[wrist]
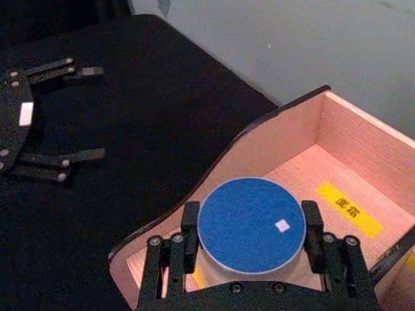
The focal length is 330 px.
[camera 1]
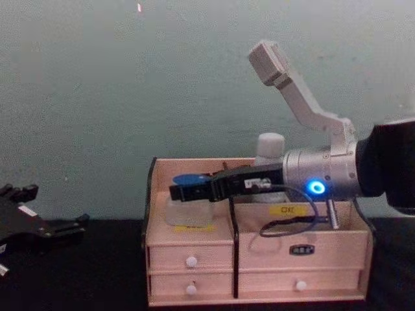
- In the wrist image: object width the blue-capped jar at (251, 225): 46 millimetres
